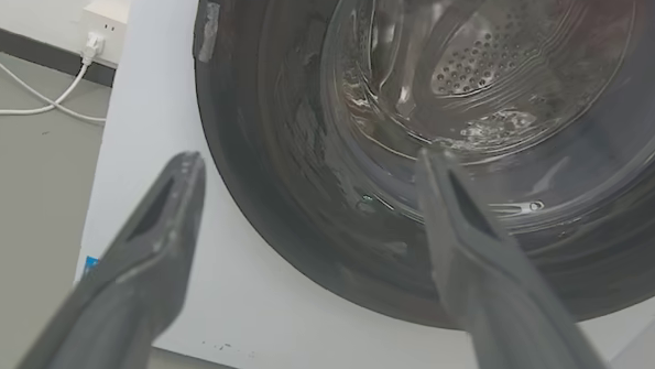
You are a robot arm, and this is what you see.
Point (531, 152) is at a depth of 53.7cm.
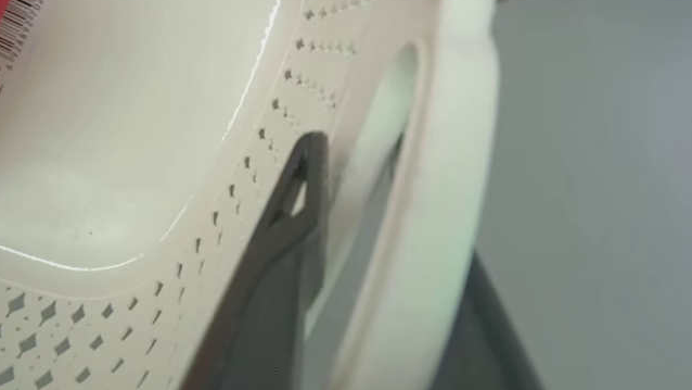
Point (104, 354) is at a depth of 21.5cm.
